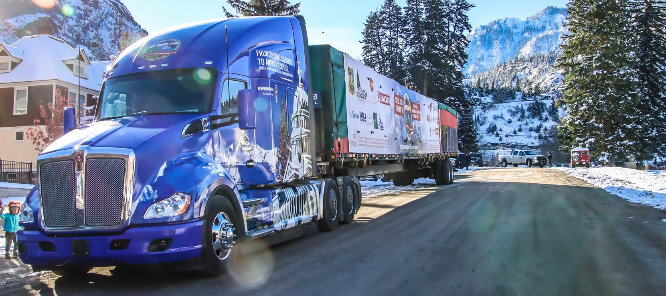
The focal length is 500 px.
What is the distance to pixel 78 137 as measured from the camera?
229 inches

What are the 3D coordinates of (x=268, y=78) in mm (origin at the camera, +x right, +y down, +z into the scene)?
(-984, -1072, 7802)

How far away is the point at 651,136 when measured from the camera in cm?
4389

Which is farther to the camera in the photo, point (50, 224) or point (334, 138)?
point (334, 138)

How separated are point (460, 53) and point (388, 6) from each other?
35.9ft

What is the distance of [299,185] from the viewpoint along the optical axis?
8.78 m

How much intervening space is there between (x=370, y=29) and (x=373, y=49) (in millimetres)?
2251

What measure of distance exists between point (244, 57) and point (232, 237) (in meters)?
2.65

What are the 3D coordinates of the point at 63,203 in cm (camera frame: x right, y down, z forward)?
(-287, 60, 553)

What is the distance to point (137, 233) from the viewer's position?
17.4ft

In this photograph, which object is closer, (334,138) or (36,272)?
(36,272)

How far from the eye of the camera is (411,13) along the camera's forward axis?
163ft

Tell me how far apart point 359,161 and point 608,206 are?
647cm

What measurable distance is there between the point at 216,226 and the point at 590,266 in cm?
455

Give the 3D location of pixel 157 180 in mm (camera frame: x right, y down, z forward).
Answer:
(-1859, 346, 5456)

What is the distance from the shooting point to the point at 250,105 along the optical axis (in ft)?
21.2

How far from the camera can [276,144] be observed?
26.0 ft

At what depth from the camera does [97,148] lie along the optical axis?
5442mm

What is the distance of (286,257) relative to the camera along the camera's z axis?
7199mm

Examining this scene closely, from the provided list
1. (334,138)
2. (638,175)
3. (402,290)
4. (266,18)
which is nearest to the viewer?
(402,290)

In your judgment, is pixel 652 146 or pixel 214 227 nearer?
pixel 214 227

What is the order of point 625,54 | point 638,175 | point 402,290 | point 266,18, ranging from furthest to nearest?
point 625,54 → point 638,175 → point 266,18 → point 402,290

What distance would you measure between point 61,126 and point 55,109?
997 mm
